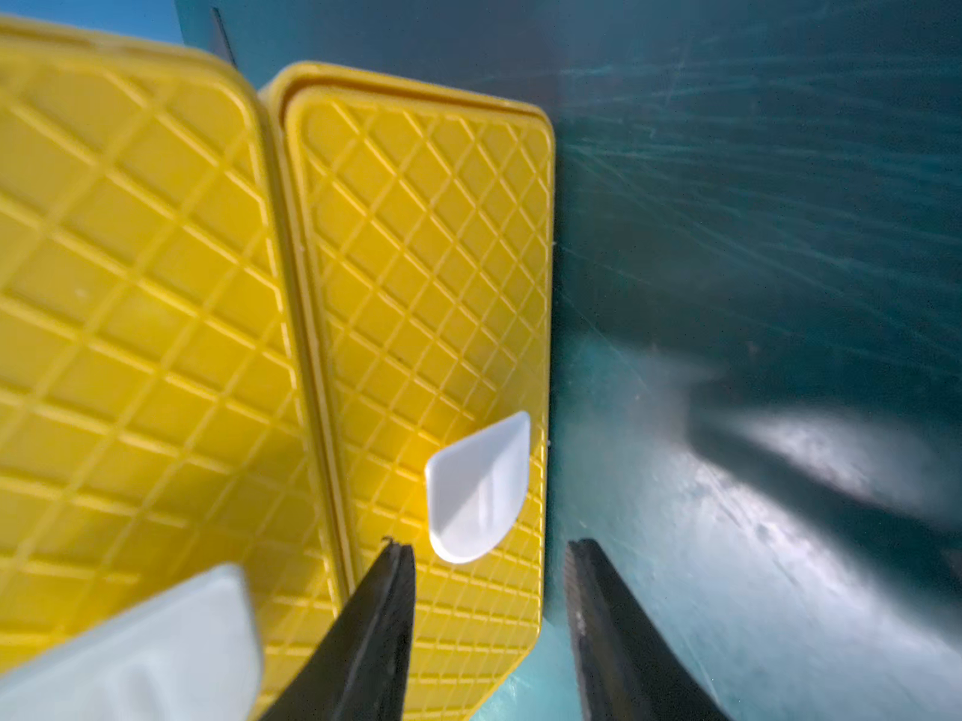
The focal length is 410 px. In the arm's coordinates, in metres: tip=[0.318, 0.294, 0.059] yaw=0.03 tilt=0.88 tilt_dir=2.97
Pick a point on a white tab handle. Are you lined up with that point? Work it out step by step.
White tab handle: at (479, 487)
Spot straight below the gripper: (614, 490)
Error right in the picture: about -0.014 m
Error up in the picture: about 0.014 m
Picture right, in the arm's axes = (cos(yaw), sin(yaw)) = (cos(0.03), sin(0.03)) = (1.000, 0.030)
Picture up, in the arm's axes = (-sin(yaw), cos(yaw)) = (-0.030, 1.000)
Move = error right * picture right + error up * picture up = -0.014 * (1.000, 0.030) + 0.014 * (-0.030, 1.000) = (-0.014, 0.014) m
Target = tip + move = (0.318, 0.294) + (-0.014, 0.014) = (0.304, 0.308) m
Distance to move = sqrt((-0.014)^2 + 0.014^2) = 0.01980 m
Lined up (within 0.02 m)? 0.01980 < 0.02, so yes
